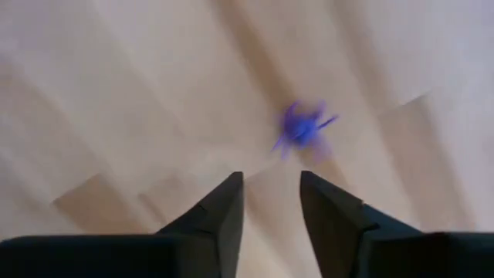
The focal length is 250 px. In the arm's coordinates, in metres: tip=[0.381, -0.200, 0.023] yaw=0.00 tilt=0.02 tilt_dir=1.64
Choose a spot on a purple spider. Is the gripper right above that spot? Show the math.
Purple spider: pixel (301, 127)
Spot straight below the gripper: (271, 157)
Offset right in the image ≈ 0.015 m
Offset up in the image ≈ 0.016 m
Image right, in the arm's axes = (cos(yaw), sin(yaw)) = (cos(0.00), sin(0.00)) = (1.000, 0.000)
Image up, in the arm's axes = (-sin(yaw), cos(yaw)) = (0.000, 1.000)
Move = offset right × image right + offset up × image up = 0.015 × (1.000, 0.000) + 0.016 × (0.000, 1.000) = (0.015, 0.016) m
Goal = tip + move = (0.381, -0.200) + (0.015, 0.016) = (0.396, -0.184) m
Length of the move = √(0.015² + 0.016²) = 0.022 m
Lined up (within 0.02 m)? 0.022 ≥ 0.02, so no
